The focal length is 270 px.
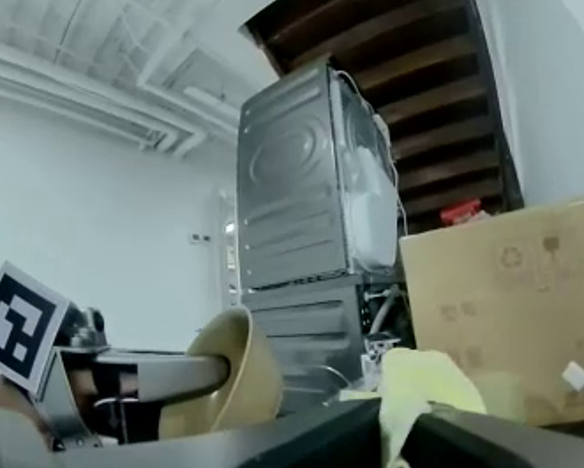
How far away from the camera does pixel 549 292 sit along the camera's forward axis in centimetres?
23.8

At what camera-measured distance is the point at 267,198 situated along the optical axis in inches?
38.78

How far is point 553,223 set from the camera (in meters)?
0.244

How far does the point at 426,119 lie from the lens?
61.30 inches

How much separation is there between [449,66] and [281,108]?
3.577 ft

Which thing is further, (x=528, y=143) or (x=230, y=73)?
(x=230, y=73)

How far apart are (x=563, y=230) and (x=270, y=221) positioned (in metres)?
0.839

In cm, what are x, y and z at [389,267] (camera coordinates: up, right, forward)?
(-11.1, 32.2, 85.2)

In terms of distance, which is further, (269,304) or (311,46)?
(311,46)

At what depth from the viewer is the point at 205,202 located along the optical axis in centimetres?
270.0

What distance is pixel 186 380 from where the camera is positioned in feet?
0.620

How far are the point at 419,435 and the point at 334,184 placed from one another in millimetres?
777

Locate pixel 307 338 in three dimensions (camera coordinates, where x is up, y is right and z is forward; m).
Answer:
(-0.318, 0.037, 0.792)

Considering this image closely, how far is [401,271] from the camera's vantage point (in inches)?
36.53

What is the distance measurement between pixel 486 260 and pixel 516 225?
0.068 m

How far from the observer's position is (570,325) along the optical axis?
0.211 metres

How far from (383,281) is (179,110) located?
2057 millimetres

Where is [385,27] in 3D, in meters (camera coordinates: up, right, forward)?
(1.196, 0.432, 1.281)

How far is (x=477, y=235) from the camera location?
313mm

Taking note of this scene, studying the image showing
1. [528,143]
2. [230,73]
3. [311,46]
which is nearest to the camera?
[528,143]

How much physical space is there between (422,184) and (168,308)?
2.236 m

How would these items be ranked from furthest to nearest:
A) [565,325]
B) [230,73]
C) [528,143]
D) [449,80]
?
[230,73] > [449,80] > [528,143] > [565,325]

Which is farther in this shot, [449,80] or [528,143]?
[449,80]
